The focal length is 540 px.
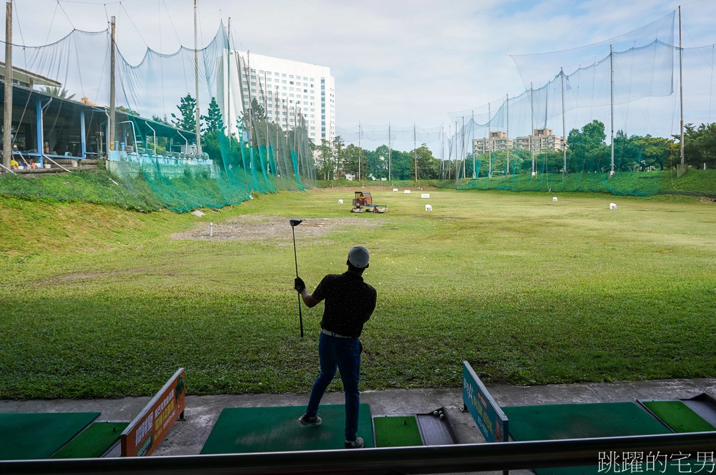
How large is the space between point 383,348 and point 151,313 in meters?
2.99

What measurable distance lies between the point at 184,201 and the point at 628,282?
13.6 meters

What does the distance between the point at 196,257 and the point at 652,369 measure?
835 centimetres

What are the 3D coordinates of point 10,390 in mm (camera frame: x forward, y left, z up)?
(4270, 2751, -1206)

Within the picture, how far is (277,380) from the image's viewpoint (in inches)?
176

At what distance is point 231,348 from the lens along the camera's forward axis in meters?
5.27

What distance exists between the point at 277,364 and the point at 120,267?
592 centimetres

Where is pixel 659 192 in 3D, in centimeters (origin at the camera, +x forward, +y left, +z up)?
(3011, -1679, 250)

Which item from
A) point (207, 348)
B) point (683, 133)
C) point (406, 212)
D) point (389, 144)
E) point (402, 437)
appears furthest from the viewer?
point (389, 144)

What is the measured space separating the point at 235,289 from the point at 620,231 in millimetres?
11539

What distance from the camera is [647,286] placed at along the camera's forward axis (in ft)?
25.7

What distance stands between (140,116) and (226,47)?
27.4ft

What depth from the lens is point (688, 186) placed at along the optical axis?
2916cm

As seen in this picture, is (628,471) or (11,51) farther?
(11,51)

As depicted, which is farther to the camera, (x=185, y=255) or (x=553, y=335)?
(x=185, y=255)

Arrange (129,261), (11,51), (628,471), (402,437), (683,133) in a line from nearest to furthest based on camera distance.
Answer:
(628,471)
(402,437)
(129,261)
(11,51)
(683,133)

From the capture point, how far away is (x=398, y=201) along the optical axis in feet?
107

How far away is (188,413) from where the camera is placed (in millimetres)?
3908

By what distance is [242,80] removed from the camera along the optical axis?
1196 inches

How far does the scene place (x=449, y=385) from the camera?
14.4 ft

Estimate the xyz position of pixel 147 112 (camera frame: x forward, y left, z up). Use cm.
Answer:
(1769, 688, 408)

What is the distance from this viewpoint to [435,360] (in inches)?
194

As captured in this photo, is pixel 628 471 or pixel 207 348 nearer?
pixel 628 471
